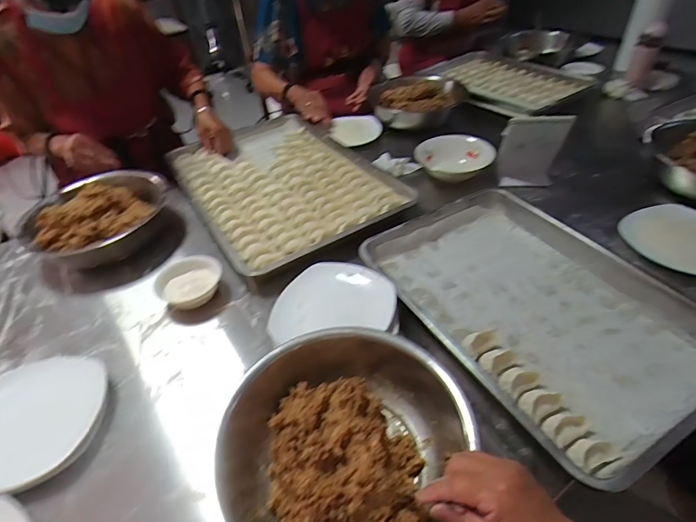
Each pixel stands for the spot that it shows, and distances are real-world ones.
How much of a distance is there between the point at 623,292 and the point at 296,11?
1.107 metres

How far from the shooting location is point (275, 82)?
124.5cm

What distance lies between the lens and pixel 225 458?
45.1 cm

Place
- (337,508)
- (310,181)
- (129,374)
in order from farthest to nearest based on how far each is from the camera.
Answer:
(310,181), (129,374), (337,508)

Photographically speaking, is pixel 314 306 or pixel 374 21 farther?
pixel 374 21

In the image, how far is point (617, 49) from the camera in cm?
132.6

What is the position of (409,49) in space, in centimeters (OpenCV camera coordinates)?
(24.0, -82.9, 159.9)

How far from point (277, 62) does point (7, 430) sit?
117.4 cm

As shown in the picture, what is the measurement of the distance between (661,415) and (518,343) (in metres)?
0.178

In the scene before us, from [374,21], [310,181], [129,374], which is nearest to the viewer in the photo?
[129,374]

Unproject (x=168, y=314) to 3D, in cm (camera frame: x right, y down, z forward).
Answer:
(-30.8, 9.1, 70.2)

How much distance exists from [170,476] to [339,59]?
1240mm

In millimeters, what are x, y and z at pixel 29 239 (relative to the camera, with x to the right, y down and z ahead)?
(-587, -40, 753)

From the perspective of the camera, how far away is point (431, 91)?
110.6cm

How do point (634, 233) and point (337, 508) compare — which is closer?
point (337, 508)

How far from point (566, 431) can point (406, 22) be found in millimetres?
1473

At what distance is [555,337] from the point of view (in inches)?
23.37

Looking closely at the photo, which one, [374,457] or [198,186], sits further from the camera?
[198,186]

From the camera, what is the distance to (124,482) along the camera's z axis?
0.491 metres

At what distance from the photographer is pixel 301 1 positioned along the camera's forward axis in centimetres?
116.0

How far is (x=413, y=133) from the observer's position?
111.5cm

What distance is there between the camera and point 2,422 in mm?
514

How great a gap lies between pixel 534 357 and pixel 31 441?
0.666 meters
